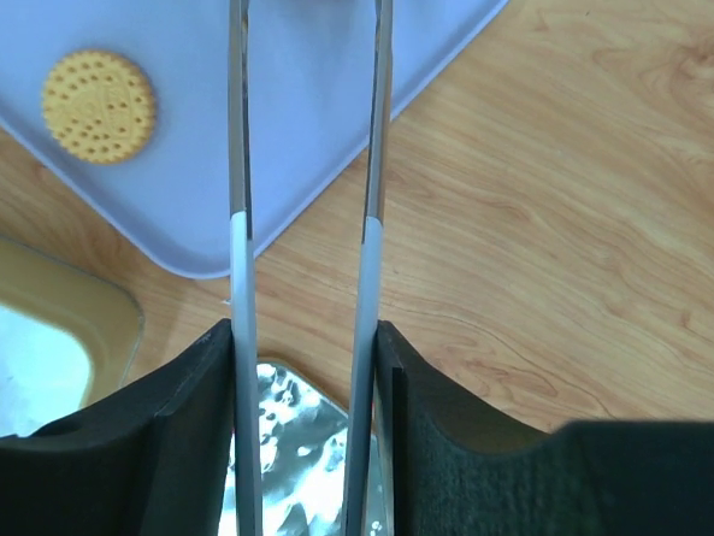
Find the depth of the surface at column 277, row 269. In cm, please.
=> ~25.6 cm
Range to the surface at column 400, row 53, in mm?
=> ~233 mm
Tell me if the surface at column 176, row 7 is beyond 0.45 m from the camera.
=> No
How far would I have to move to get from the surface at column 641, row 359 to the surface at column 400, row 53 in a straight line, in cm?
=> ~20.4 cm
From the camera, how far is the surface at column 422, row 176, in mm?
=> ~251 mm
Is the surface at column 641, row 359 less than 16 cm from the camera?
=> No
